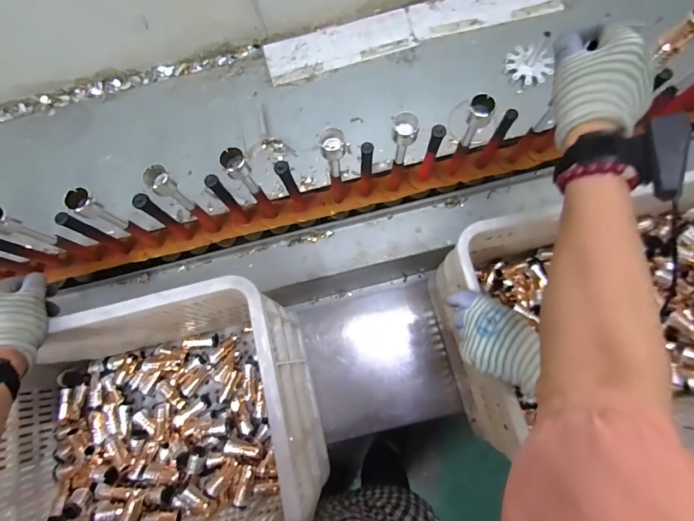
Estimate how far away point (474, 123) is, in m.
0.50
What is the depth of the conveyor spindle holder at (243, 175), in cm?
52.3
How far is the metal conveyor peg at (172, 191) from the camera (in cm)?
52.1
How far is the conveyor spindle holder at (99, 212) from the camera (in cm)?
51.6
